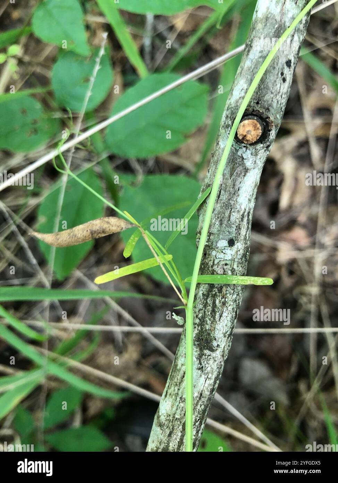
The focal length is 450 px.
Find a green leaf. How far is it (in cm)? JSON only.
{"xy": [74, 217], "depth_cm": 20.9}
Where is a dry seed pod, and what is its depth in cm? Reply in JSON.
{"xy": [85, 231], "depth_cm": 14.9}
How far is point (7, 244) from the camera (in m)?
0.259
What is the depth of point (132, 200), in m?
0.208
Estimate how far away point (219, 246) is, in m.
0.141
